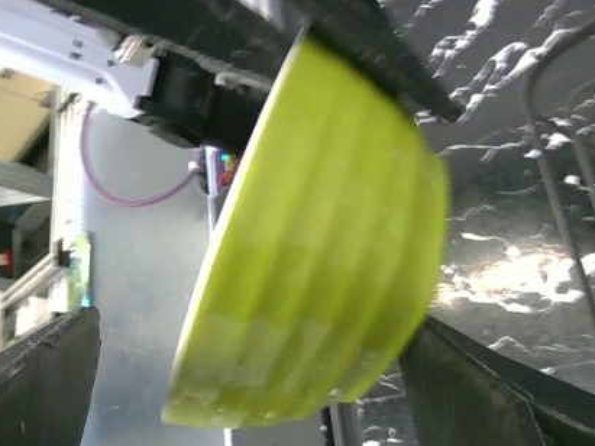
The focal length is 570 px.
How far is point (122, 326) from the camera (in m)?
0.765
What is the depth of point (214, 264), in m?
0.102
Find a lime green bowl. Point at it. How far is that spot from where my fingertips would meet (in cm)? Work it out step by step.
Where the fingertips would meet: at (245, 322), depth ≈ 14.9 cm
Lime green bowl: at (319, 277), depth ≈ 10.7 cm
Forward = object depth - fingertip depth = 10.7 - 14.9 = -4.2 cm
Right of the fingertips ≈ 1.4 cm
Down from the fingertips ≈ -1.4 cm
Total distance = √(forward² + right² + down²) = √((-4.2)² + 1.4² + (-1.4)²) = 4.6 cm
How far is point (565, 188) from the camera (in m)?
0.362
